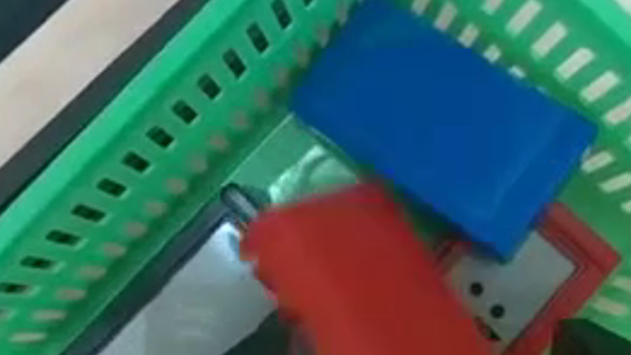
### What's the biggest dimension of the blue block near 443,129?
Options: 9.5cm | 6.2cm | 4.1cm
6.2cm

### Does the blue block near 443,129 measure less than 7cm from side to side?
Options: No | Yes
Yes

### Measure the straight-line distance from the blue block near 443,129 to the red block near 368,322.
Options: 3.4cm | 4.9cm | 2.3cm
4.9cm

